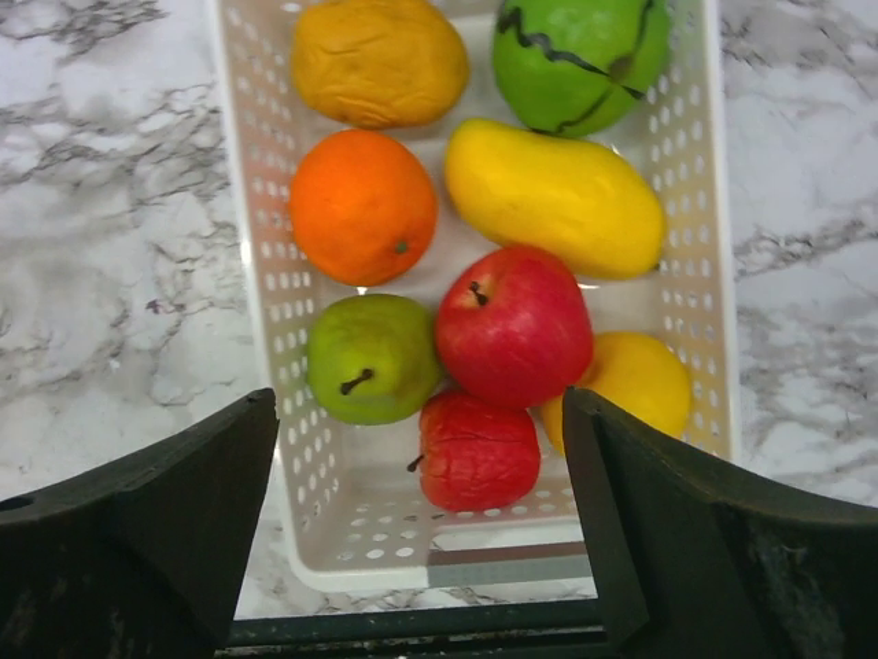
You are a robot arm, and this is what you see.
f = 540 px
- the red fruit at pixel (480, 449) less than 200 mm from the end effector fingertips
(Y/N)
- Y.
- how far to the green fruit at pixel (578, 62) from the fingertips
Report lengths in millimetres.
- 165 mm.
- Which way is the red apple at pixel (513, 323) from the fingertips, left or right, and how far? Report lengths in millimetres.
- Right by 37 mm.
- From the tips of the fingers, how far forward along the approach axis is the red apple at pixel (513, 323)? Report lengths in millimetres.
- 75 mm.
